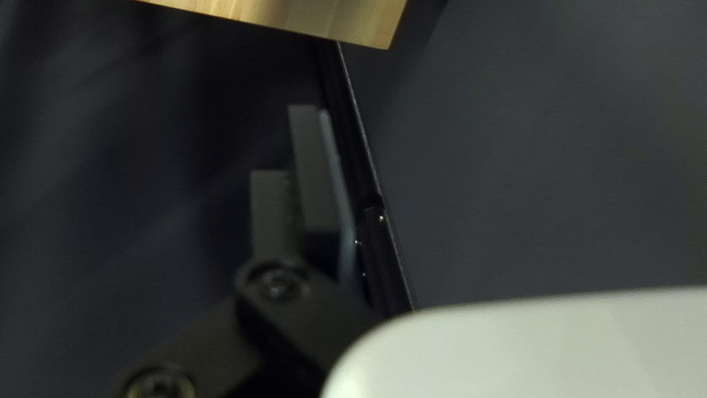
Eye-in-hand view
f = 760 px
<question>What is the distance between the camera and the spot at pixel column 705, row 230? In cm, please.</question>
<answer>roughly 46.1 centimeters</answer>
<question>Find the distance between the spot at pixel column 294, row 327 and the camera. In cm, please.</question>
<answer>roughly 9.6 centimeters</answer>
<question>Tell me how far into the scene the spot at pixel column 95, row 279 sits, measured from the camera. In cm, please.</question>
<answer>roughly 72.1 centimeters</answer>
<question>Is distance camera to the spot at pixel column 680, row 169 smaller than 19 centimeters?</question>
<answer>nope</answer>
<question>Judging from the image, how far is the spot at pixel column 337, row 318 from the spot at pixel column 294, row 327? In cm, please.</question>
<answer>roughly 0.6 centimeters</answer>
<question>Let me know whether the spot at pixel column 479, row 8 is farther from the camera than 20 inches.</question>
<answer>yep</answer>
